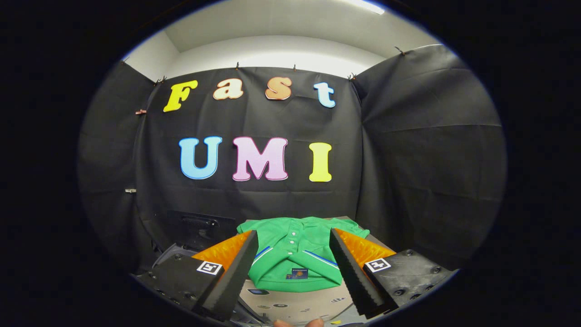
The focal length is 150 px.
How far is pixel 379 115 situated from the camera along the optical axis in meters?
0.83

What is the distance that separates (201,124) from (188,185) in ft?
1.59

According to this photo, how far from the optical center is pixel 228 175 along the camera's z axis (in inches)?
34.42

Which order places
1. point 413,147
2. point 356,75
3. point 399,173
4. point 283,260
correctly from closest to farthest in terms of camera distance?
point 283,260 < point 413,147 < point 399,173 < point 356,75

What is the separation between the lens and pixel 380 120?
83.8cm

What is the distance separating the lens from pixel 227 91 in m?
0.90

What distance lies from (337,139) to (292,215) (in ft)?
2.21

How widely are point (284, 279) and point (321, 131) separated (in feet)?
3.29

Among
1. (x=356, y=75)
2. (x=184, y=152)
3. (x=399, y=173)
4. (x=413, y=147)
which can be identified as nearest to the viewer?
(x=413, y=147)

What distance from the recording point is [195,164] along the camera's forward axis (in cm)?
82.5

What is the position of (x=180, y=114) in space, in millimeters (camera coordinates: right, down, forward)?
(-860, -477, 808)

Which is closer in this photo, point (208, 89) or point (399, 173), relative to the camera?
point (399, 173)

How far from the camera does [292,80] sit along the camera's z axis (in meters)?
1.01

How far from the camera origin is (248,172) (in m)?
0.91

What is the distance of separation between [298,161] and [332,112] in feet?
1.68

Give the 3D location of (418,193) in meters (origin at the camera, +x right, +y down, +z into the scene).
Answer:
(0.651, 0.145, 0.566)

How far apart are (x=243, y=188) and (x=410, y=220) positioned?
1021 millimetres

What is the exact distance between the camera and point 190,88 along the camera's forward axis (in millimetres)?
827

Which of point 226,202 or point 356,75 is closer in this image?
point 226,202

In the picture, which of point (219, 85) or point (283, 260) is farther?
point (219, 85)

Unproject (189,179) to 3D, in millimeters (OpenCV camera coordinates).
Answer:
(-686, 73, 806)

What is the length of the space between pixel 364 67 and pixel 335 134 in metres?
1.12

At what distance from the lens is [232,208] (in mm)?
859
